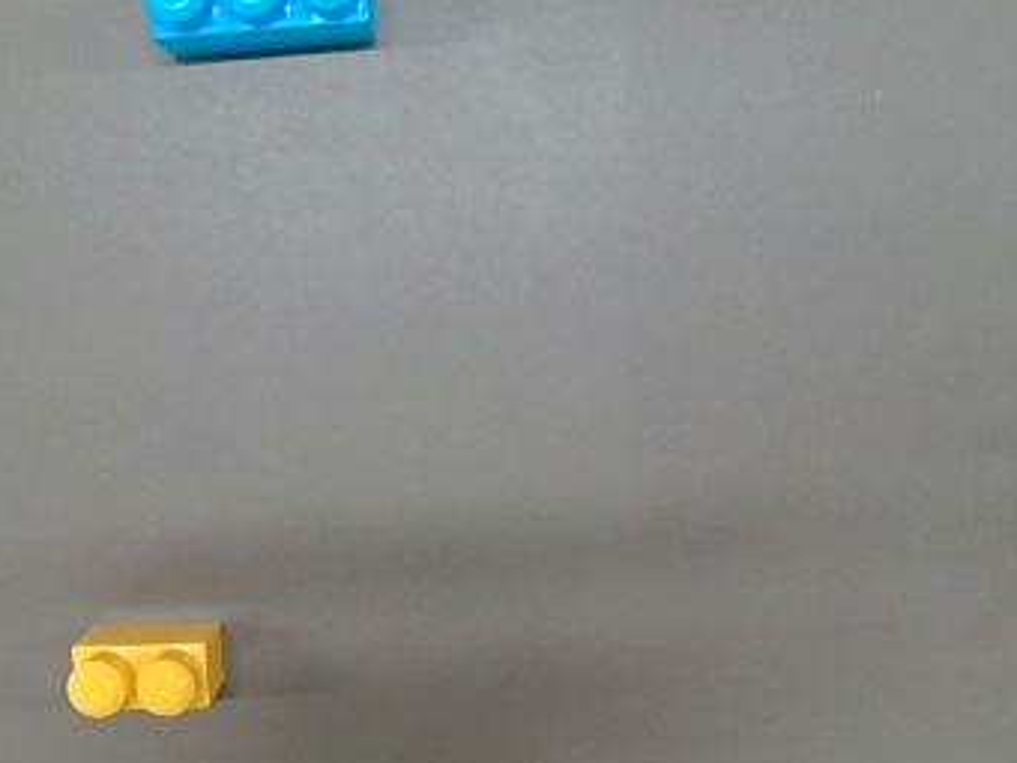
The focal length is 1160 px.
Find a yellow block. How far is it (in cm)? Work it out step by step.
Pixel: (160, 671)
Opposite edges: (72, 672), (222, 667)
Apparent span = √((222 - 72)² + (672 - 667)²) = 150 px
True span ≈ 6.7 cm
Depth = focal length × true span / apparent span = 1160 × 6.7 / 150 = 51.8 cm
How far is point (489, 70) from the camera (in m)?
0.528
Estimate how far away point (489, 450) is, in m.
0.552
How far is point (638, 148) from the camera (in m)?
0.531
